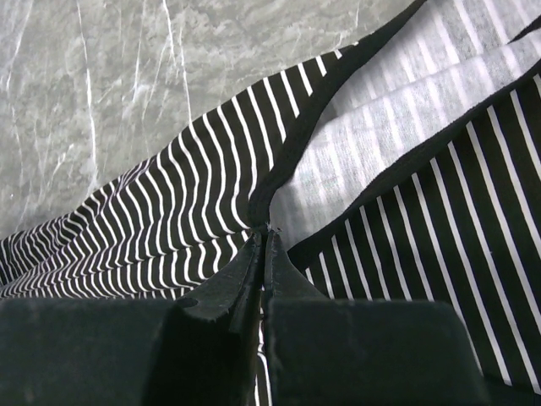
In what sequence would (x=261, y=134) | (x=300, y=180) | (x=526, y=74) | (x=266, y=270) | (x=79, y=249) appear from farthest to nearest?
(x=79, y=249), (x=261, y=134), (x=300, y=180), (x=526, y=74), (x=266, y=270)

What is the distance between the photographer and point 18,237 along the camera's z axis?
33.4 centimetres

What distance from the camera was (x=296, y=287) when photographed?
8.7cm

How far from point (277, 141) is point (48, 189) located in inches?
9.88

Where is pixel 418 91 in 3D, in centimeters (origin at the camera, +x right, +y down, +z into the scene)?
(6.3, -4.9, 14.7)

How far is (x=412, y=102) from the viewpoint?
148mm

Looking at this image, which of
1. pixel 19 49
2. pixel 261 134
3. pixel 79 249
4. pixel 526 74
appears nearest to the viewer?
pixel 526 74

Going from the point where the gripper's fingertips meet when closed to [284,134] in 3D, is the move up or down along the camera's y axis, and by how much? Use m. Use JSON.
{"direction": "up", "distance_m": 0.055}

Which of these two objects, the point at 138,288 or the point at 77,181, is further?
the point at 77,181

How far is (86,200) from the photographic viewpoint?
0.278m

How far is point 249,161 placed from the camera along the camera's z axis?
0.645 feet

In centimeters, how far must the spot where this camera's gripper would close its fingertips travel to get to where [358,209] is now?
4.8

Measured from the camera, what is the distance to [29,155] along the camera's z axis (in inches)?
12.94

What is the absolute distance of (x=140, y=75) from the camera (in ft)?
0.818

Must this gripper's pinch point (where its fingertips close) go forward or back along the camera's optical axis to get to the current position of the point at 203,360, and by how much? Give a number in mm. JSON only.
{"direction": "back", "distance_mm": 102}

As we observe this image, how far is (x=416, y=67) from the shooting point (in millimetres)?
152

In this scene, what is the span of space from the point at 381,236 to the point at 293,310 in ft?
0.432

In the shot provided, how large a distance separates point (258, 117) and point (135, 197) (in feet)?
0.380

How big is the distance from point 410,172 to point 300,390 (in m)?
0.136

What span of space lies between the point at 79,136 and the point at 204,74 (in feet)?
0.472

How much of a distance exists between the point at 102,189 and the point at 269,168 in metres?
0.160

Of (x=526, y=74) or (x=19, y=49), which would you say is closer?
(x=526, y=74)

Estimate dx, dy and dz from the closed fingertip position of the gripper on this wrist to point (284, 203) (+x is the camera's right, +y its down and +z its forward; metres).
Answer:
(0.009, -0.017, 0.026)

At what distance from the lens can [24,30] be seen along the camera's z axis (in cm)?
33.0

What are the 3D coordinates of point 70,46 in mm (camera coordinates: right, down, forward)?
(-184, -138, 293)

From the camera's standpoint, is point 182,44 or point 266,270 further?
point 182,44

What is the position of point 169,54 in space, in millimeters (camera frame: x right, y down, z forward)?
(-77, -104, 235)
